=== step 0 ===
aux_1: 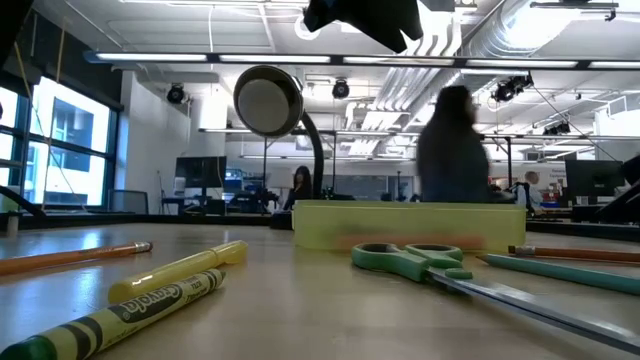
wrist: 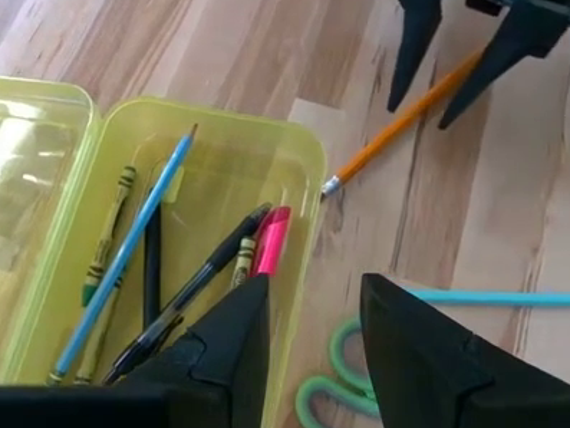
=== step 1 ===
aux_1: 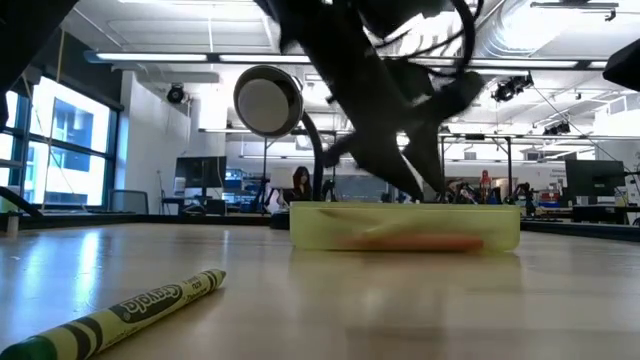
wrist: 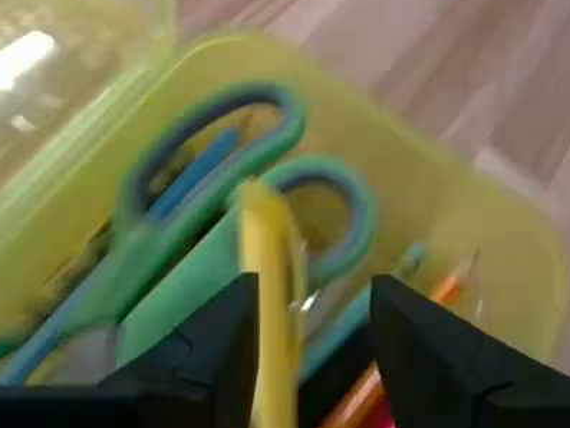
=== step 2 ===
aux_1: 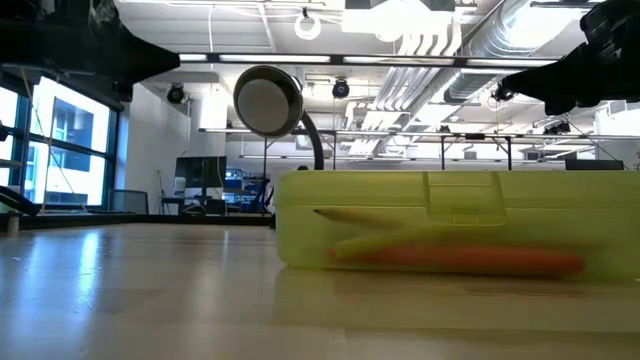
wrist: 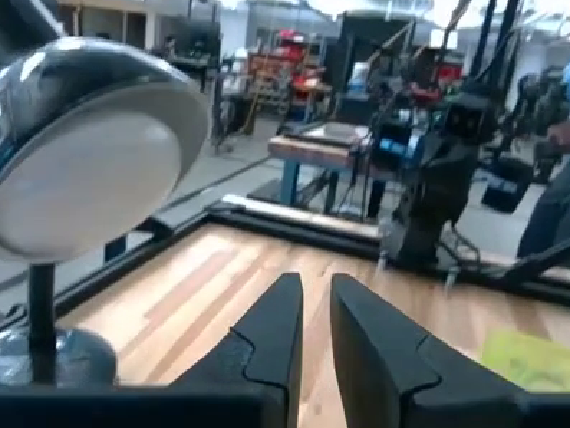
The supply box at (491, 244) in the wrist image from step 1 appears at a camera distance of 175 millimetres.
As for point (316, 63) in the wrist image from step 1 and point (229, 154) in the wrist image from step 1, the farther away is point (316, 63) in the wrist image from step 1.
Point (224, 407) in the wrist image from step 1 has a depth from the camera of 68 millimetres.
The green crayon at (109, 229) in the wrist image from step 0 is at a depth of 293 millimetres.
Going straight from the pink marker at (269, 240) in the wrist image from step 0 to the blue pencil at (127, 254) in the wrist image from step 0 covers 86 millimetres.
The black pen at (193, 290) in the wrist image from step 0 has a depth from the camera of 274 millimetres.
